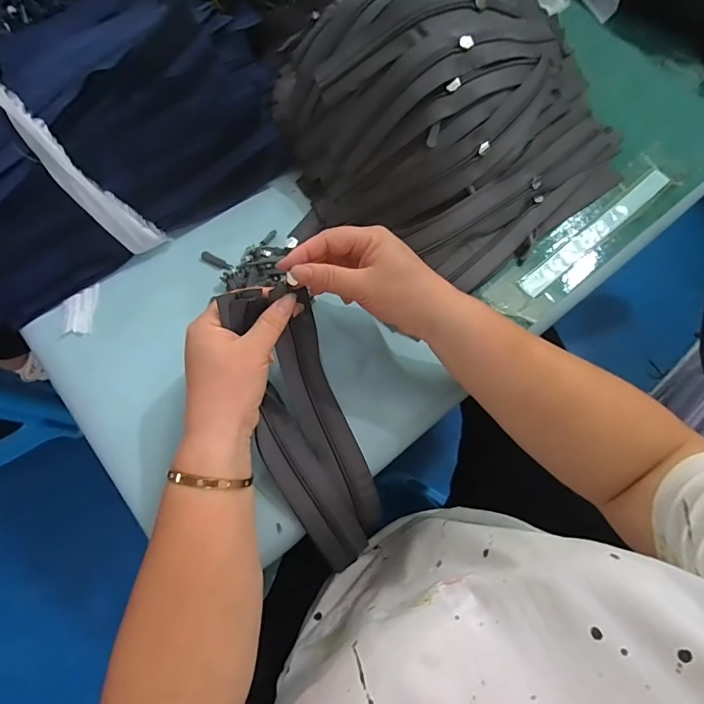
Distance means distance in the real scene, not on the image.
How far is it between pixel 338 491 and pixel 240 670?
138 millimetres

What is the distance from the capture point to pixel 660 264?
115.9cm

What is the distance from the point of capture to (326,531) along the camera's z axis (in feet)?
1.205

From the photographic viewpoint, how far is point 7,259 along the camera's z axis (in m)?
0.397

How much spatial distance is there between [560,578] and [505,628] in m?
0.040

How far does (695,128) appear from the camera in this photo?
0.476 meters

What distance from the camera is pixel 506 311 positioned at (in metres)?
0.408

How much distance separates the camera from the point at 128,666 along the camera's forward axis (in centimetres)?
26.9

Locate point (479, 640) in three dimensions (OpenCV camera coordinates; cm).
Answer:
(6.8, 15.4, 23.1)

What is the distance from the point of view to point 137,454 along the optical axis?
1.224 feet

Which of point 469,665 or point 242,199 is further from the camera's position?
point 242,199

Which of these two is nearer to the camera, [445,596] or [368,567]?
[445,596]

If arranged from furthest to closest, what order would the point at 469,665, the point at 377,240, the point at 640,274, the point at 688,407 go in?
1. the point at 640,274
2. the point at 688,407
3. the point at 377,240
4. the point at 469,665

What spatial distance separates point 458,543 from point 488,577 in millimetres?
66

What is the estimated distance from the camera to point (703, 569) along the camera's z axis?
0.242 metres

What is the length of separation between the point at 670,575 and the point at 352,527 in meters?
0.230

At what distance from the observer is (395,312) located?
328 mm

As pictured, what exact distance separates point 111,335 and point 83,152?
16.1 centimetres

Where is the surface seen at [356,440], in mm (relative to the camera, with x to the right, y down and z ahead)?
(4, 77, 378)

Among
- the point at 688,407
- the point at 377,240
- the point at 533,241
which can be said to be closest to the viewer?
the point at 377,240

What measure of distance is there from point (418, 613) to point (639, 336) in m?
1.199

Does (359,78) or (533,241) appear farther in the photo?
(533,241)

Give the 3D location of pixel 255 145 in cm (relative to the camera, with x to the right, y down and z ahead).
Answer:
(-10.0, -21.5, 45.0)
